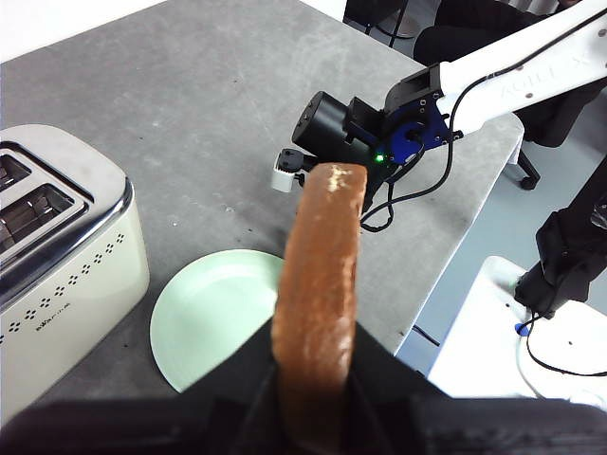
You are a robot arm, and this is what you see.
<question>Depth reading at the surface at (564, 281)?
A: 21.4 inches B: 11.8 inches</question>
<answer>A</answer>
<question>Does the surface at (211, 119) or the brown-crusted bread slice at (317, 285) sit farther from the camera?
A: the surface at (211, 119) B: the brown-crusted bread slice at (317, 285)</question>
<answer>A</answer>
<question>please estimate depth for the surface at (75, 68)
A: 5.0 inches B: 16.3 inches C: 9.1 inches D: 29.2 inches</question>
<answer>D</answer>
<question>distance from camera to the surface at (254, 361)?
A: 2.4 inches B: 3.6 inches</question>
<answer>B</answer>
<question>For the surface at (485, 432) and the surface at (257, 359), which is farther from the camera?
A: the surface at (485, 432) B: the surface at (257, 359)</question>
<answer>B</answer>
<question>How much distance separates the camera from the surface at (328, 292)?
A: 7.2 inches B: 3.5 inches</question>
<answer>B</answer>
<question>Between the brown-crusted bread slice at (317, 285) and the surface at (75, 68), what's the distance?
A: 32.2 inches B: 69.8 inches</question>
<answer>A</answer>
